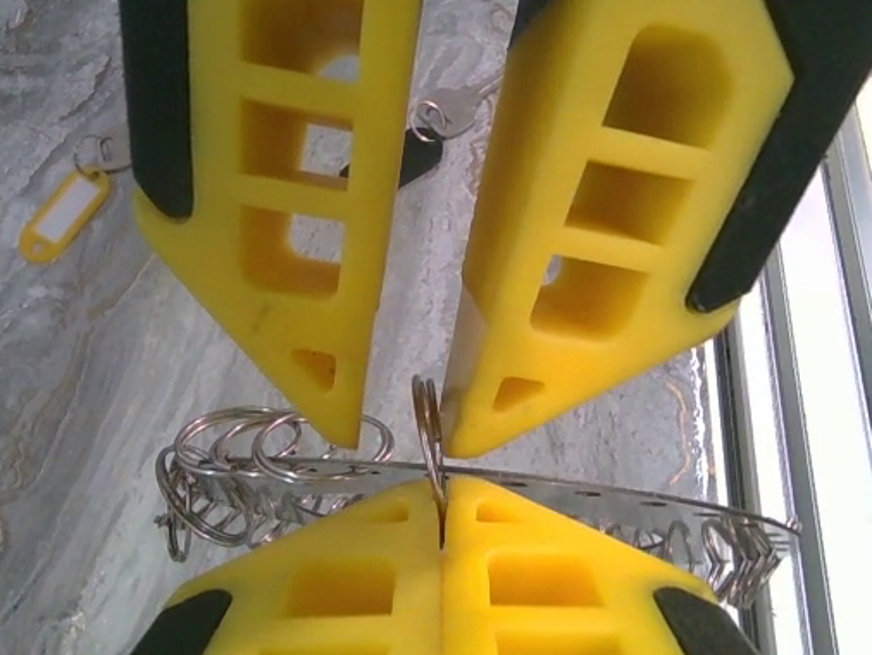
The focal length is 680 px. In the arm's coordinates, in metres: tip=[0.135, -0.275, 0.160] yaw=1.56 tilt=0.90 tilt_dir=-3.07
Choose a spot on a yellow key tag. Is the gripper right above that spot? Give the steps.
Yellow key tag: at (59, 207)
Where the gripper would land: (485, 560)
Gap right in the picture: about -0.181 m
Gap up in the picture: about 0.141 m
Picture right, in the arm's axes = (cos(yaw), sin(yaw)) = (cos(1.56), sin(1.56)) = (0.011, 1.000)
Picture up, in the arm's axes = (-sin(yaw), cos(yaw)) = (-1.000, 0.011)
Move = gap right * picture right + gap up * picture up = -0.181 * (0.011, 1.000) + 0.141 * (-1.000, 0.011) = (-0.143, -0.179) m
New position = tip + move = (0.135, -0.275) + (-0.143, -0.179) = (-0.008, -0.454) m
Length of the move = sqrt((-0.143)^2 + (-0.179)^2) = 0.229 m
Lined up (within 0.02 m)? 0.229 >= 0.02, so no
